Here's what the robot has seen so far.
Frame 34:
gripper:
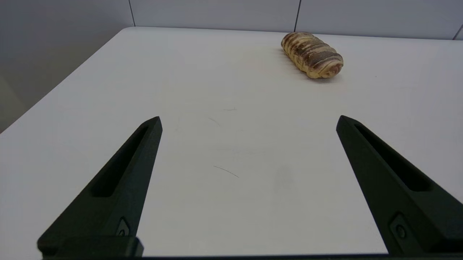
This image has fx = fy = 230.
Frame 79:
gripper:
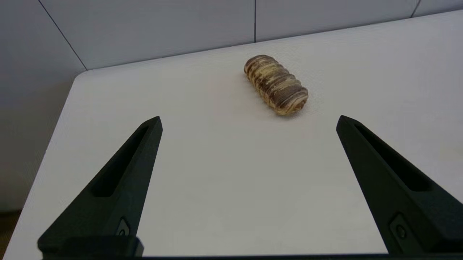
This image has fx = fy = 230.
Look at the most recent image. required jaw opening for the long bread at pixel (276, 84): 6.7 centimetres
